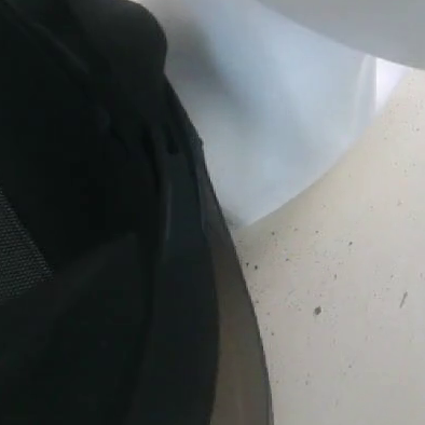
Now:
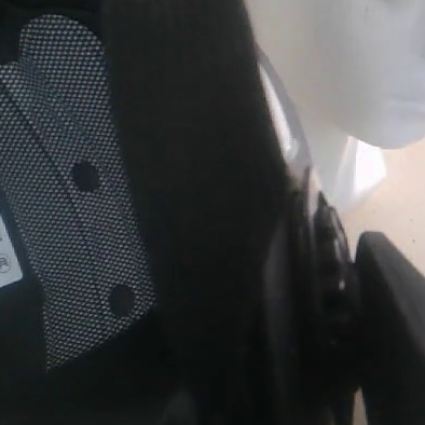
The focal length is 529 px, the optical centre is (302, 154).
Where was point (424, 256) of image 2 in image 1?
out of view
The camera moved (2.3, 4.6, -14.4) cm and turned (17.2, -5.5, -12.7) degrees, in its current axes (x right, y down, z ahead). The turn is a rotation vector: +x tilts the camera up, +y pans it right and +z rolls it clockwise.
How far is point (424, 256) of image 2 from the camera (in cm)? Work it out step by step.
Match in image 1: out of view, so can't triangulate
Depth by eye ≈ 47.1 cm
